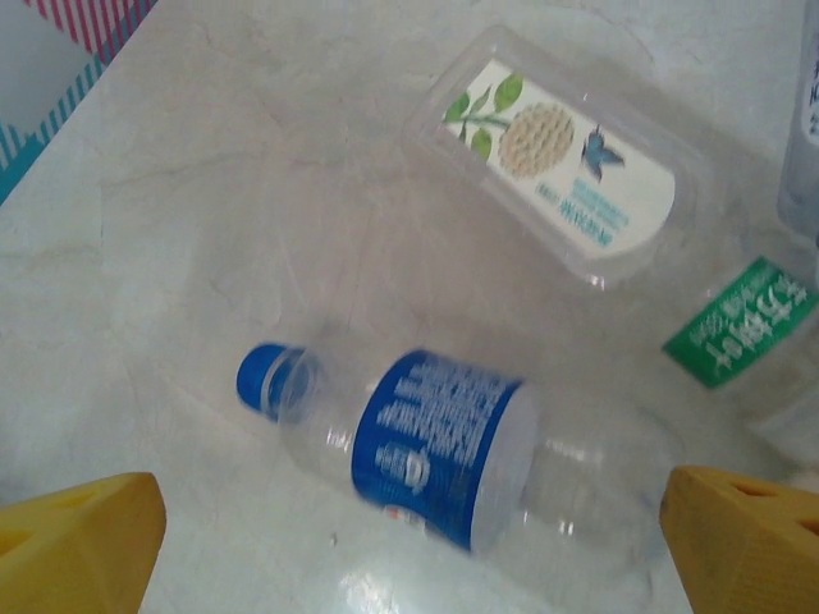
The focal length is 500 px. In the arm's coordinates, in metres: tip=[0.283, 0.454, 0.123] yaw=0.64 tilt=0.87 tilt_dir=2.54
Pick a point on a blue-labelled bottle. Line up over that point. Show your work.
Blue-labelled bottle: at (541, 480)
Where the gripper would land: (476, 496)
Error right in the picture ≈ 0.011 m
Error up in the picture ≈ 0.005 m
Picture right, in the arm's axes = (cos(yaw), sin(yaw)) = (cos(0.64), sin(0.64)) = (0.802, 0.597)
Picture up, in the arm's axes = (-sin(yaw), cos(yaw)) = (-0.597, 0.802)
Move = error right × picture right + error up × picture up = 0.011 × (0.802, 0.597) + 0.005 × (-0.597, 0.802) = (0.006, 0.011) m
Target = tip + move = (0.283, 0.454) + (0.006, 0.011) = (0.289, 0.465) m
Length of the move = √(0.006² + 0.011²) = 0.013 m
Already lined up (within 0.02 m)? 0.013 < 0.02, so yes
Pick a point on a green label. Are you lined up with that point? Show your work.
Green label: at (765, 303)
Where the gripper would land: (476, 496)
Error right in the picture ≈ 0.080 m
Error up in the picture ≈ 0.047 m
Picture right, in the arm's axes = (cos(yaw), sin(yaw)) = (cos(0.64), sin(0.64)) = (0.802, 0.597)
Picture up, in the arm's axes = (-sin(yaw), cos(yaw)) = (-0.597, 0.802)
Move = error right × picture right + error up × picture up = 0.080 × (0.802, 0.597) + 0.047 × (-0.597, 0.802) = (0.036, 0.085) m
Target = tip + move = (0.283, 0.454) + (0.036, 0.085) = (0.319, 0.539) m
Length of the move = √(0.036² + 0.085²) = 0.092 m
Lined up (within 0.02 m)? 0.092 ≥ 0.02, so no
